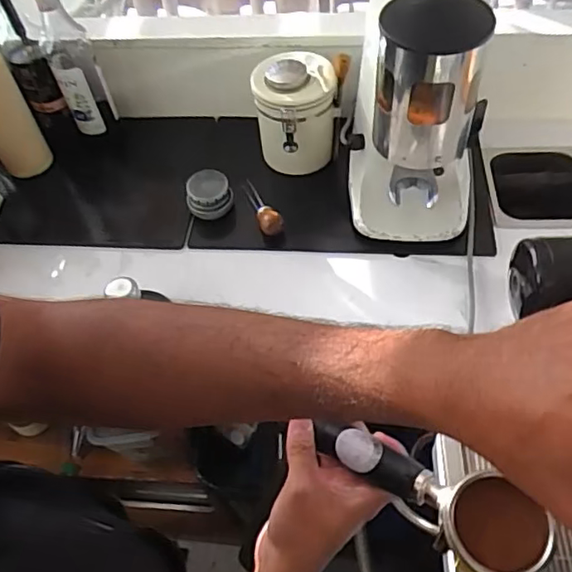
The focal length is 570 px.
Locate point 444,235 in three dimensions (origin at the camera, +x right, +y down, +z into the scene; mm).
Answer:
(220, -71, 789)

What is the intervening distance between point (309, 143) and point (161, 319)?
585mm

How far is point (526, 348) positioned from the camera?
10.17 inches

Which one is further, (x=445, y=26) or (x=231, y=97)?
(x=231, y=97)

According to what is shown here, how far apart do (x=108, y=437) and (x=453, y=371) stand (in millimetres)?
742

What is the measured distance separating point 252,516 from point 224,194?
625 mm

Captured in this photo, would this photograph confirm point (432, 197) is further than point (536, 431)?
Yes

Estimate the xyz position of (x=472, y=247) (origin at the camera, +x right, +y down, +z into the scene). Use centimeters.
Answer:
(26.2, -5.4, 79.9)

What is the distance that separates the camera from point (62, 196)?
3.425ft

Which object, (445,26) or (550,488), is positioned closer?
(550,488)

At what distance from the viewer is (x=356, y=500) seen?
0.428 metres

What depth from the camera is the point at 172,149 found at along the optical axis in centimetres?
100.4

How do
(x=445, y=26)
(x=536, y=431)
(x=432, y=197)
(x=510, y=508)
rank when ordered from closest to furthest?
(x=536, y=431), (x=510, y=508), (x=445, y=26), (x=432, y=197)

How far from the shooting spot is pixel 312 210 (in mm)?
1011

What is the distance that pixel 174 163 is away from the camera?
3.358 ft

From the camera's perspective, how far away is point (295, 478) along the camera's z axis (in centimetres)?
42.6

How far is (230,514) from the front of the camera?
125.0 cm

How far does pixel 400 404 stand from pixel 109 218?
930 mm

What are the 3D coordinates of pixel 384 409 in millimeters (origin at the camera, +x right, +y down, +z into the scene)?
(48, 60, 280)

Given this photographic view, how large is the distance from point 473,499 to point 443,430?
0.151 m

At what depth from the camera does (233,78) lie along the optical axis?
2.876ft

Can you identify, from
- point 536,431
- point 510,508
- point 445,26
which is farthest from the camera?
point 445,26

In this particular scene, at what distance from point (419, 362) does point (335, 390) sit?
4.4 centimetres
